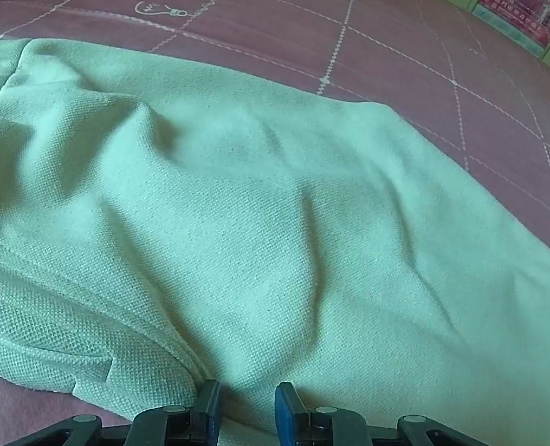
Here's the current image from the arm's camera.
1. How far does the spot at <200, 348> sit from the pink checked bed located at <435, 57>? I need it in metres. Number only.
0.517
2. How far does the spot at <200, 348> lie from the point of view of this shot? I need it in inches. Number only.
6.0
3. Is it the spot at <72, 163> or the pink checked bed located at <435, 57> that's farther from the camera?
pink checked bed located at <435, 57>
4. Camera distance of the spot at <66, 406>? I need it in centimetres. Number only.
12.4
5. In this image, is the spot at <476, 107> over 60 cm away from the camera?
no
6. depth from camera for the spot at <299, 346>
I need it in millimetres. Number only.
159
